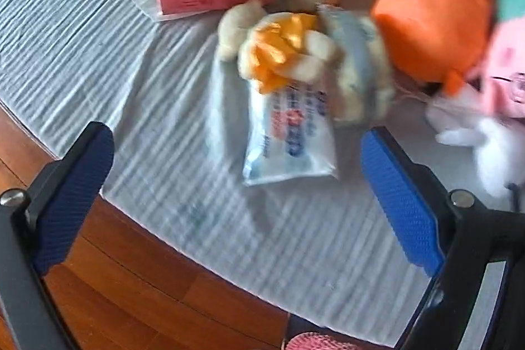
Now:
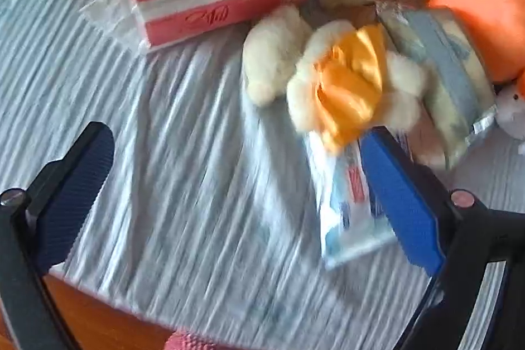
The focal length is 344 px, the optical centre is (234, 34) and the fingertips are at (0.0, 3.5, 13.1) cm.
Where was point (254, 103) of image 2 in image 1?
[220, 59]
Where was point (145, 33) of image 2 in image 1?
[160, 5]
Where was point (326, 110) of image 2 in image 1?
[256, 58]
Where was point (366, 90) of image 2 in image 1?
[286, 49]
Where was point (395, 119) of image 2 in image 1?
[301, 71]
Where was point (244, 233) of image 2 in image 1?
[193, 147]
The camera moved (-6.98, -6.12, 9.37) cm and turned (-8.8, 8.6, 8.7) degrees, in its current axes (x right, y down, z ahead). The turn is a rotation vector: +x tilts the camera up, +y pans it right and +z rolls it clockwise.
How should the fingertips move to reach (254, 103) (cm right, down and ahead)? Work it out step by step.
In image 1: (220, 59)
Lens distortion: small
Corrected for the turn = (220, 59) rotated by (8.8, -8.6, -8.7) degrees = (168, 12)
Shift in y = 12 - 103 = -91 px
Pixels from centre = 12 - 34 = -22 px
Depth = (focal length × move down - pixels from centre × move ahead) / shift = (344 × (-6.12) - (-22) × 9.37) / (-91) = (-2105.28 - (-206.14)) / (-91) = -1899.14 / (-91) = 20.9 cm
Right of the camera = (x - centre x) × depth / focal length = (254 - 234) × 20.9 / 344 = 1.2 cm
Down from the camera = (y - centre y) × depth / focal length = (103 - 34) × 20.9 / 344 = 4.2 cm
From the fingertips = (right, down, depth) - fingertips = (1.2, 4.2, 20.9) - (0.0, 3.5, 13.1) = (1.2, 0.7, 7.8) cm
Would the fingertips close on that exact spot? no
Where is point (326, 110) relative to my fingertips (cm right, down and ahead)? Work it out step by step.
In image 1: (256, 58)
Lens distortion: small
Corrected for the turn = (256, 58) rotated by (8.8, -8.6, -8.7) degrees = (204, 5)
Shift in x = 204 - 326 = -122 px
Pixels from centre = 204 - 234 = -30 px
Depth = (focal length × move right - pixels from centre × move ahead) / shift = (344 × (-6.98) - (-30) × 9.37) / (-122) = (-2401.12 - (-281.1)) / (-122) = -2120.02 / (-122) = 17.4 cm
Right of the camera ≈ 4.9 cm
Down from the camera ≈ 4.0 cm
From the fingertips = (right, down, depth) - fingertips = (4.9, 4.0, 17.4) - (0.0, 3.5, 13.1) = (4.9, 0.5, 4.3) cm
Would the fingertips close on that exact spot? no
